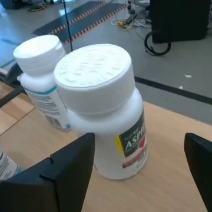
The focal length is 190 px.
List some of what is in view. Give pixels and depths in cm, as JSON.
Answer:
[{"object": "white bottle", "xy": [108, 112], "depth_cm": 10.4}]

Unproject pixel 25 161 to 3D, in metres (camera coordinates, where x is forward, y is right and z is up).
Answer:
(0.188, -0.076, -0.052)

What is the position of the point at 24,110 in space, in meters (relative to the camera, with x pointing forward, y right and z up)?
(0.489, -0.199, -0.011)

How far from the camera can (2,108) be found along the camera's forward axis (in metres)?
0.51

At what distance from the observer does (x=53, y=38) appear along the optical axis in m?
0.17

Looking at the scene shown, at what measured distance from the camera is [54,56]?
16.0 centimetres

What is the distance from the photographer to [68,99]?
10.5 cm

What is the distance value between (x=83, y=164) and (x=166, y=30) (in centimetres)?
229.0

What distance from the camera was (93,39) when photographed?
2737mm

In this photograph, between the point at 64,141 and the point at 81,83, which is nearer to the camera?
the point at 81,83

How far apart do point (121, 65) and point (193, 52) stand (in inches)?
85.20

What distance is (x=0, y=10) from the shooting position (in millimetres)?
4739

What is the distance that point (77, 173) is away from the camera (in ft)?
0.26

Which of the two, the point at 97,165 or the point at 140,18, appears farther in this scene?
the point at 140,18

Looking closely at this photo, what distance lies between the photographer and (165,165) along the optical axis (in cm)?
15.1

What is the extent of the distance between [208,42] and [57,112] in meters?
2.33

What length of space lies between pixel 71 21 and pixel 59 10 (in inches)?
33.47
